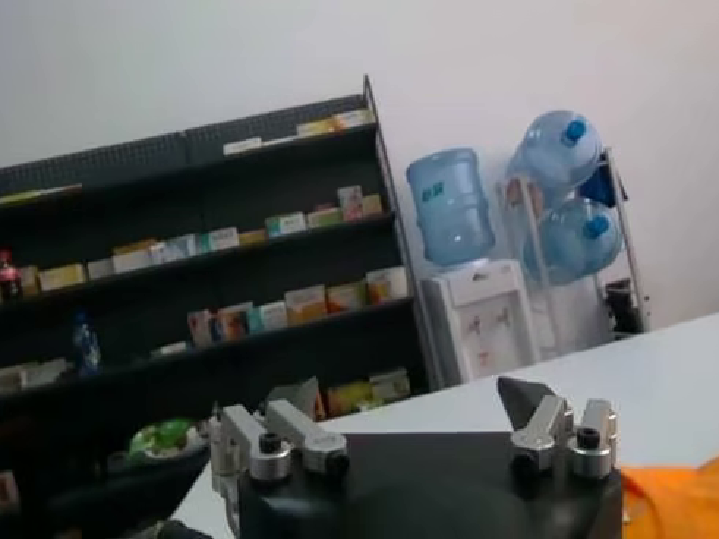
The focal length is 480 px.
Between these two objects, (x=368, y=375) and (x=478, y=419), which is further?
(x=368, y=375)

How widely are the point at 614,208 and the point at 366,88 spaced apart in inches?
40.56

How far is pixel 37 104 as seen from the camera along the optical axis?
1898mm

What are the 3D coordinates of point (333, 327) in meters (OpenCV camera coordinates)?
(-0.104, 0.234, 1.957)

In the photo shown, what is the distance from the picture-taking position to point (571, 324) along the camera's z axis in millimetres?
2030

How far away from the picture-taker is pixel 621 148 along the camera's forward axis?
2.016 meters

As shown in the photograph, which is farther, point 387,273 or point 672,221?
point 672,221

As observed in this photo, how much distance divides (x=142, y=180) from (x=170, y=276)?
1.275ft

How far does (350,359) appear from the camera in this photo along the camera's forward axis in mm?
1964

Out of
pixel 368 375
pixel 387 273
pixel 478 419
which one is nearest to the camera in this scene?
pixel 478 419

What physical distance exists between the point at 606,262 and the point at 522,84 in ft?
2.804

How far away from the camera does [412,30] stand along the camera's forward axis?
6.397 ft

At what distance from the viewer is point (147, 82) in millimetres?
1914

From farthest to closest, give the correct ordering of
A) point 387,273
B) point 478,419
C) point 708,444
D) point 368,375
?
point 368,375 > point 387,273 > point 478,419 > point 708,444

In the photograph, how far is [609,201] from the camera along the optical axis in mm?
1707

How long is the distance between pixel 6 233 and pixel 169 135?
2.347 ft

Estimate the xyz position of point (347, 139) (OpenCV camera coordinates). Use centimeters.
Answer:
(-4.0, -47.1, 176.5)

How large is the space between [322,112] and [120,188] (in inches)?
31.37

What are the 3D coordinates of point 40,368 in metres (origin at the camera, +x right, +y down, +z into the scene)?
(-1.165, 0.362, 1.821)

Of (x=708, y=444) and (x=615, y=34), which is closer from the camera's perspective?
(x=708, y=444)

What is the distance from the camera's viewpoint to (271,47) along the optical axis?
6.329 ft

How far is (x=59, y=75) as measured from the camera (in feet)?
6.230

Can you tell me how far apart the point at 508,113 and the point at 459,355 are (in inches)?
41.38
